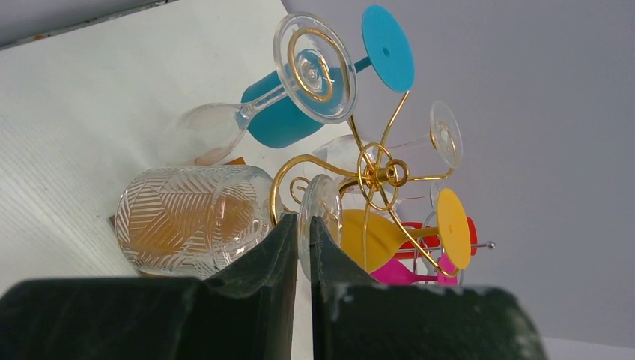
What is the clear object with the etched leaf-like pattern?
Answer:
A drinking glass
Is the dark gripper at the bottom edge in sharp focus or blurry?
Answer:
Somewhat blurry
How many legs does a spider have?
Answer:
A spider has eight legs.
Which of these two is further from the camera: the gold rack near (375, 175), the surface at (287, 289)? Tell me briefly.
Answer:
It's the gold rack near (375, 175).
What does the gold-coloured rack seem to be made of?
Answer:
It seems to be made of metal wire.
From this vantage point, how far off is the surface at (319, 113)? Tell me briefly.
Answer:
It's roughly 198 millimetres from the lens.
